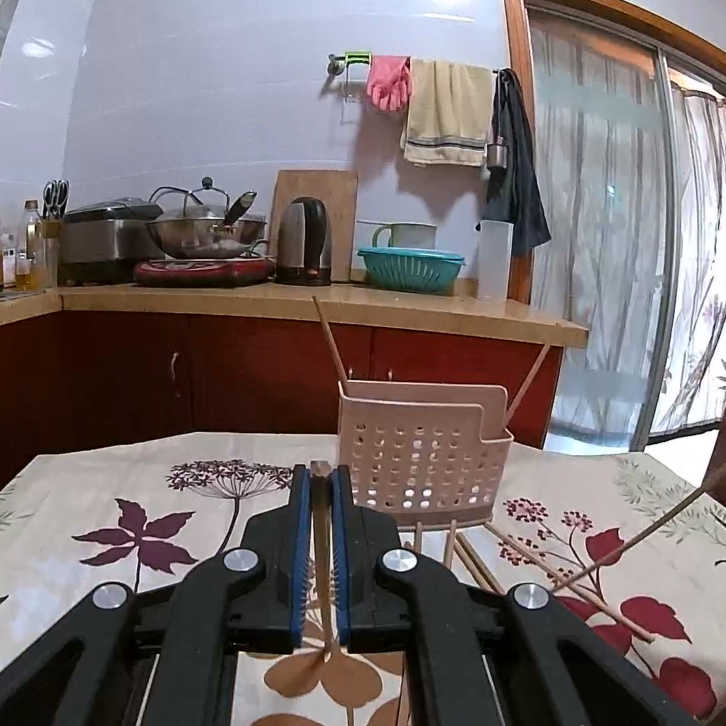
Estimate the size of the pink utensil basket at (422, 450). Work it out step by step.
Real span: about 15.6 cm
Opposite edges: (422, 527), (427, 383)
Span in pixels = sqrt((427 - 422)^2 + (527 - 383)^2) = 144 px
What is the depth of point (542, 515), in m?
0.443
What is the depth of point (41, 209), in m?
1.077
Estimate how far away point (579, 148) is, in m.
1.225
